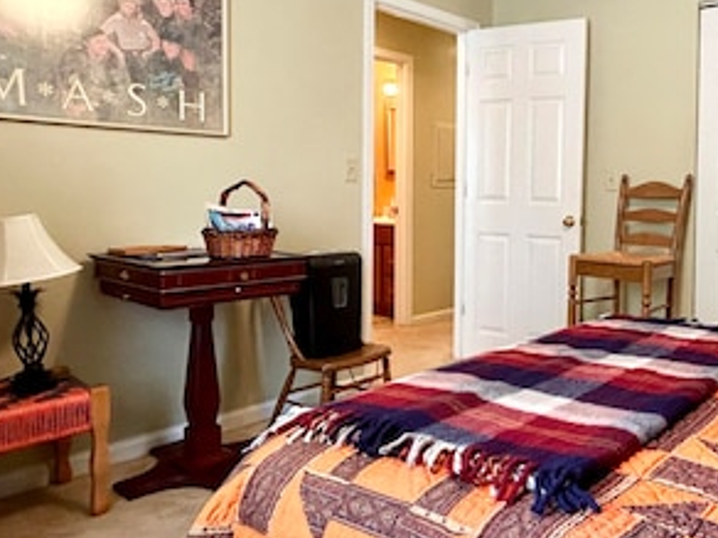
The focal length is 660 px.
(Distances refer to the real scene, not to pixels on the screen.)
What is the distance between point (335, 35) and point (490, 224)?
1.45 meters

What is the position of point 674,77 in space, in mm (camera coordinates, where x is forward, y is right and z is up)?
(3160, 1664, 1018)

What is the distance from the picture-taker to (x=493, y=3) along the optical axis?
404 cm

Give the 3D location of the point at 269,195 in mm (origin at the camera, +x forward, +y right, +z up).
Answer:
(3229, -371, 353)

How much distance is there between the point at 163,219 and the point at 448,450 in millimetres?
2197

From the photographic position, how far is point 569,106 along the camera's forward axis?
353cm

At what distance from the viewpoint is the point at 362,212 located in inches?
140

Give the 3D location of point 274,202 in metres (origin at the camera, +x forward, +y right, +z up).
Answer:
(3.24, -0.35, 0.32)

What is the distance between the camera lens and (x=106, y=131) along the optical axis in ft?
9.13

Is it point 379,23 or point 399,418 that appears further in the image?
point 379,23

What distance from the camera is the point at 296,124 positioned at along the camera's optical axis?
10.7 ft

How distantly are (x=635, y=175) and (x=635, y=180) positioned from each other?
0.09ft

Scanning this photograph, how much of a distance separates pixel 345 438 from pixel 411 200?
429 centimetres

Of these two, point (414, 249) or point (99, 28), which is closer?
point (99, 28)

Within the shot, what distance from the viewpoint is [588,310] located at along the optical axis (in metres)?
3.68

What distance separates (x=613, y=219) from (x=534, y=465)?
2885 mm

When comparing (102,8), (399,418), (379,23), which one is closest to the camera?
(399,418)

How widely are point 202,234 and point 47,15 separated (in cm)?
92

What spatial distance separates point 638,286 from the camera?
340cm

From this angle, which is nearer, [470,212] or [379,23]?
[470,212]

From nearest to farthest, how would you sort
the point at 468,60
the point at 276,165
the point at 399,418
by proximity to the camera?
the point at 399,418, the point at 276,165, the point at 468,60

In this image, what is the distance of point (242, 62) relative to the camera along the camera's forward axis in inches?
121

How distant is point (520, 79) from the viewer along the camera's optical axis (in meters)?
3.76
